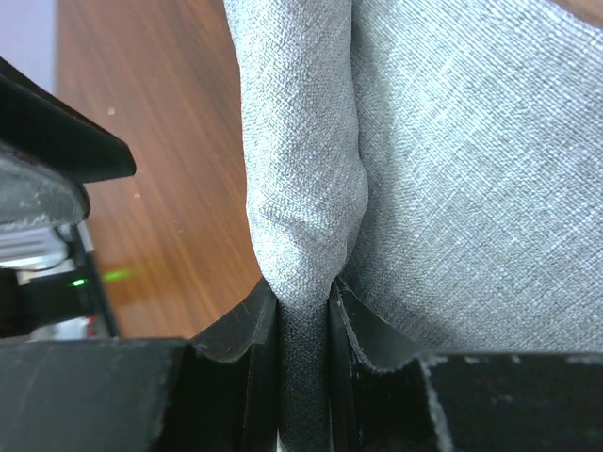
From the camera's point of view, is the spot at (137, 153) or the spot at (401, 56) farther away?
spot at (137, 153)
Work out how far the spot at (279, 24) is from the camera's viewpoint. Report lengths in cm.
10.2
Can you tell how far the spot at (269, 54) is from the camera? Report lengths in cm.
10.4
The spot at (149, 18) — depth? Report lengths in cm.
23.9
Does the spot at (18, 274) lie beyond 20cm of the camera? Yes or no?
Yes
